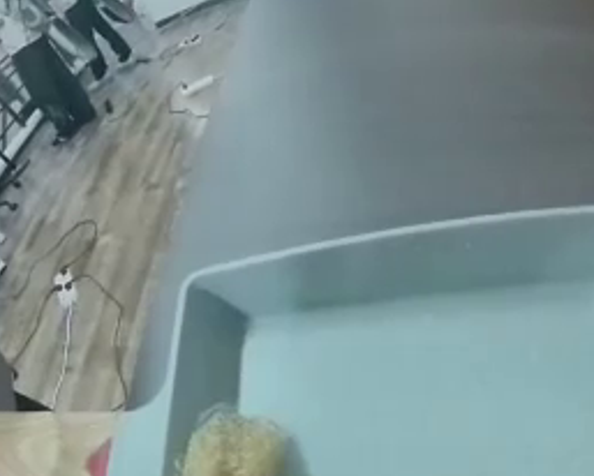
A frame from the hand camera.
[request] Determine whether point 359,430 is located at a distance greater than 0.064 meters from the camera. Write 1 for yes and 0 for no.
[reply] 1
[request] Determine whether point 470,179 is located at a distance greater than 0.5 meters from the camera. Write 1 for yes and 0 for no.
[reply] 0
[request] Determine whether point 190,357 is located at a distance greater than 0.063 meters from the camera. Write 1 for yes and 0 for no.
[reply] 1
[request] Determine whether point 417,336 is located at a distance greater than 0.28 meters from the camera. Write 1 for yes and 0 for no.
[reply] 0
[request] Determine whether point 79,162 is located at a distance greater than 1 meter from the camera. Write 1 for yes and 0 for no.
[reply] 1
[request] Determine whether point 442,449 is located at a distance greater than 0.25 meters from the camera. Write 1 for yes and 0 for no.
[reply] 0
